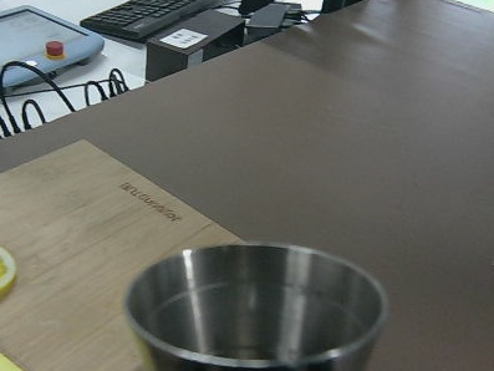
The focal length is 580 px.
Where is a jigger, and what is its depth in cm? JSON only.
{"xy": [256, 335], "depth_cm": 16.8}
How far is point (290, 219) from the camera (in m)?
0.549
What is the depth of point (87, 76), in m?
0.965
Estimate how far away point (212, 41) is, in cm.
100.4
